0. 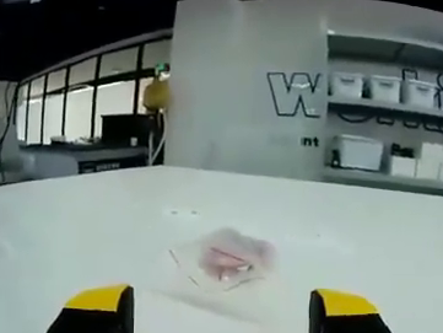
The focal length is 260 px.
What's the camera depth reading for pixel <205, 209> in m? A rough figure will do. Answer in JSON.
{"result_m": 0.5}
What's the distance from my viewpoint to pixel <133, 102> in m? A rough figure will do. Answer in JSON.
{"result_m": 3.9}
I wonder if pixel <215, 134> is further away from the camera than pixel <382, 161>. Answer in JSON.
{"result": true}
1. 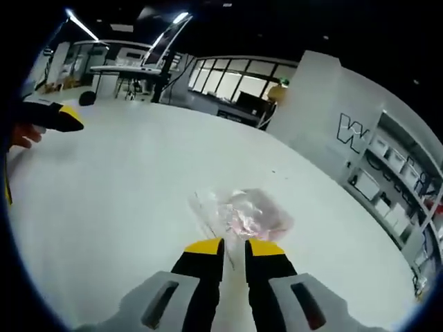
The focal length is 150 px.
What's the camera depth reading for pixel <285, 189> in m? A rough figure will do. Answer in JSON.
{"result_m": 0.3}
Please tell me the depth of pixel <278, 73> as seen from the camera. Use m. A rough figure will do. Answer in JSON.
{"result_m": 3.0}
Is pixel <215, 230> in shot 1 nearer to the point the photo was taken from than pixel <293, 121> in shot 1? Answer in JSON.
{"result": true}
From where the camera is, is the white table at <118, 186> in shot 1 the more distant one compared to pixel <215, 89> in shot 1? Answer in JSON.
{"result": false}
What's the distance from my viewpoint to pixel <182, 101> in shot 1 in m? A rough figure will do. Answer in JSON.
{"result_m": 2.4}
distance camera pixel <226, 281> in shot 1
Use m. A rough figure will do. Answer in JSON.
{"result_m": 0.1}
